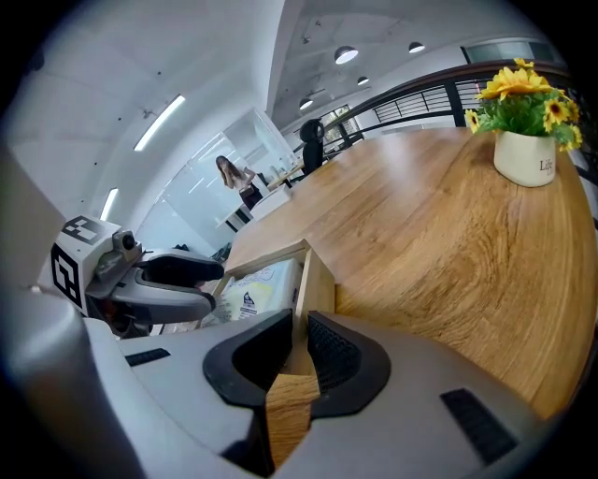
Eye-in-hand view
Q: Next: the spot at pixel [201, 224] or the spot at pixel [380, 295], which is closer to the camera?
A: the spot at pixel [380, 295]
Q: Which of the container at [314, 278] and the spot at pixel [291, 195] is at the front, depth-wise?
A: the container at [314, 278]
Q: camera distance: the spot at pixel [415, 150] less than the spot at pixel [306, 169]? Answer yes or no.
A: yes
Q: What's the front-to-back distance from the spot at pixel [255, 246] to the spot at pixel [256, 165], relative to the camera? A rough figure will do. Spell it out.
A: two thousand six hundred forty-one millimetres
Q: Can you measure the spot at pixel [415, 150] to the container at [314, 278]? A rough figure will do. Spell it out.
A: four hundred sixty-six millimetres
